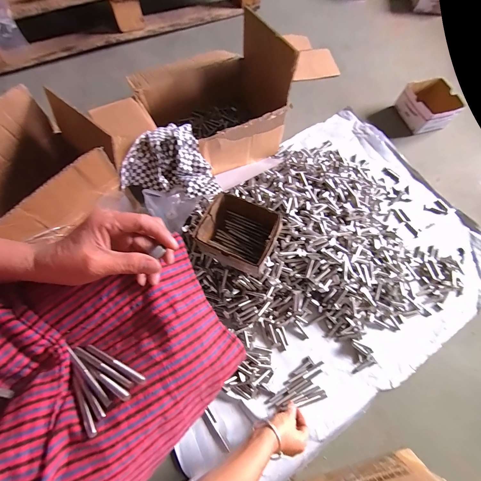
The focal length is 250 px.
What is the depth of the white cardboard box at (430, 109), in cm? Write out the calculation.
Endpoints: (405, 124), (449, 85)
Physical size ≈ 20.2 cm
Size in pixels = √((449 − 405)² + (124 − 85)²) = 59 px
Depth = focal length × physical size ÷ size in pixels = 250 × 20.2 ÷ 59 = 85.6 cm
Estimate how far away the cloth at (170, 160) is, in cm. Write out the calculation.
Endpoints: (120, 187), (220, 188)
Physical size ≈ 23.2 cm
Size in pixels = √((220 − 120)² + (188 − 187)²) = 100 px
Depth = focal length × physical size ÷ size in pixels = 250 × 23.2 ÷ 100 = 58.0 cm
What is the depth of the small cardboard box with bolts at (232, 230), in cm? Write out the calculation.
Endpoints: (201, 218), (273, 248)
Physical size ≈ 17.2 cm
Size in pixels = √((273 − 201)² + (248 − 218)²) = 78 px
Depth = focal length × physical size ÷ size in pixels = 250 × 17.2 ÷ 78 = 55.1 cm
